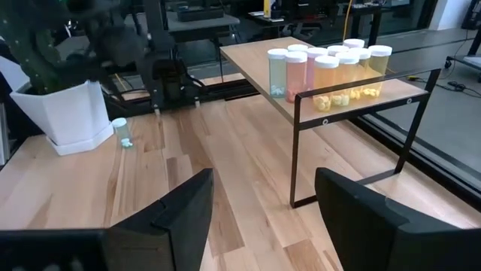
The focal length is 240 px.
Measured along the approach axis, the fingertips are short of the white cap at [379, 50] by 21 cm.
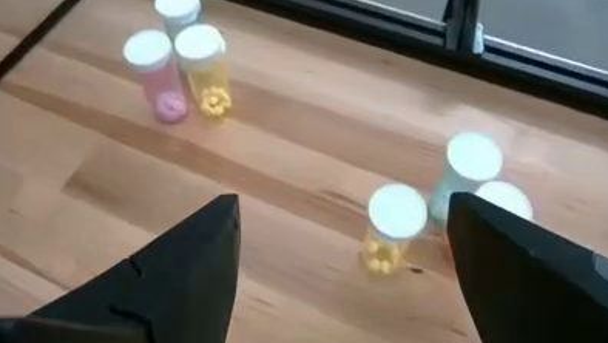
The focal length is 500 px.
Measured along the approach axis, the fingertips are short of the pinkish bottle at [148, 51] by 18 cm.
